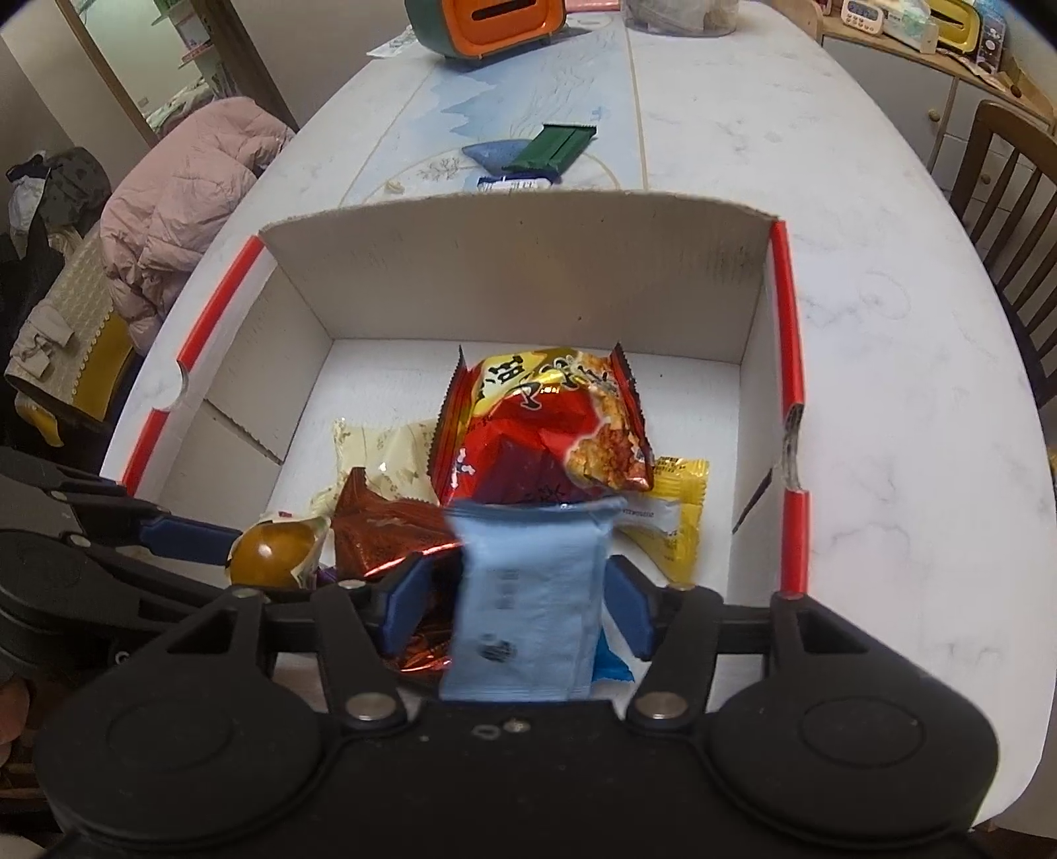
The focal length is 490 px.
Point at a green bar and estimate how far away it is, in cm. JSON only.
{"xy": [555, 145], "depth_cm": 37.7}
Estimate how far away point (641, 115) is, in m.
0.401
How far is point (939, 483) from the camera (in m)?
0.204
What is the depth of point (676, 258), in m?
0.206
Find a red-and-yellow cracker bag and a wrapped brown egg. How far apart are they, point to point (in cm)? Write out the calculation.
Red-and-yellow cracker bag: pixel (542, 423), depth ≈ 19.4 cm
Wrapped brown egg: pixel (271, 548), depth ≈ 18.0 cm
Gap across the image ≈ 12.1 cm
Depth gap = 19.4 − 18.0 = 1.4 cm
Total distance = √(gap across the image² + depth gap²) = √(12.1² + 1.4²) = 12.2 cm
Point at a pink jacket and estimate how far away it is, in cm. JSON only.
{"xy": [192, 192], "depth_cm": 76.3}
